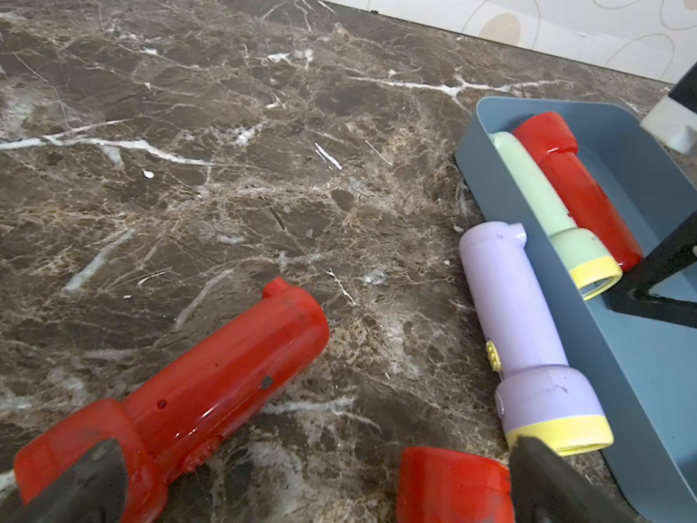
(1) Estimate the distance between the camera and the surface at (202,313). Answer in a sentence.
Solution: The camera sees the surface at (202,313) at a depth of 196 mm.
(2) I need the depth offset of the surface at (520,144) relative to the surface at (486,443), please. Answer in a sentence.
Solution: Relative to the surface at (486,443), the surface at (520,144) is further back by 74 mm.
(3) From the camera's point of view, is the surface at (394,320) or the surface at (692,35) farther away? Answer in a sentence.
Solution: Between the surface at (692,35) and the surface at (394,320), the more distant from the lens is the surface at (692,35).
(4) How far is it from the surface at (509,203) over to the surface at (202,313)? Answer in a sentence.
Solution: Going straight from the surface at (509,203) to the surface at (202,313) covers 204 mm.
